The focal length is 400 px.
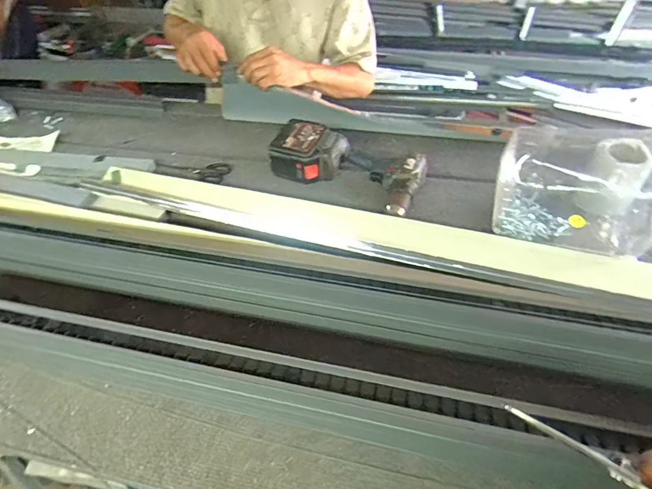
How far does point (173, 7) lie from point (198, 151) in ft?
1.687

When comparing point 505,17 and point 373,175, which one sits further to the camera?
point 505,17

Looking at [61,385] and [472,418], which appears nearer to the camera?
[472,418]

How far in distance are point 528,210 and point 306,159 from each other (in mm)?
409

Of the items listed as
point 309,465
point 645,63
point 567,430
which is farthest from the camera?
point 645,63

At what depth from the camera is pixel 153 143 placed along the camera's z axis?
0.976 meters

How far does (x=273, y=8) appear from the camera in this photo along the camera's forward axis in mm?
1017

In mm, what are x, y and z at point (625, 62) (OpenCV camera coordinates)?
(1642, -999, 2272)

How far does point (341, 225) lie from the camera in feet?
2.226

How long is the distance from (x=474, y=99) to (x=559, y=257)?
149.5 cm

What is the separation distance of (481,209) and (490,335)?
0.308 m

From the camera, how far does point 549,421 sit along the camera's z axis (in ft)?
1.205

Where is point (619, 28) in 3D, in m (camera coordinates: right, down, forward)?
(1.572, -1.160, 2.222)

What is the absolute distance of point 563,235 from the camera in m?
0.671

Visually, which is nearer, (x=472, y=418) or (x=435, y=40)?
(x=472, y=418)

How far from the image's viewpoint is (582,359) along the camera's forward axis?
464 mm

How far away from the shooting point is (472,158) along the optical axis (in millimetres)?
926

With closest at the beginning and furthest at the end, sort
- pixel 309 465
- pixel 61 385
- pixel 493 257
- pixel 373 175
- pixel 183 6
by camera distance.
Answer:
pixel 309 465
pixel 61 385
pixel 493 257
pixel 373 175
pixel 183 6

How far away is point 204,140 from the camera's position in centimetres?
98.7

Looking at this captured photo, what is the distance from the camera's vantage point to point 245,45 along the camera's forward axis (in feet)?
3.451

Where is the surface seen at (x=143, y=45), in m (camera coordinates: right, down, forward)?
(-1.026, -1.119, 2.222)

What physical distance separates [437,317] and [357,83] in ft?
2.752

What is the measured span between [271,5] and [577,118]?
1.575 meters
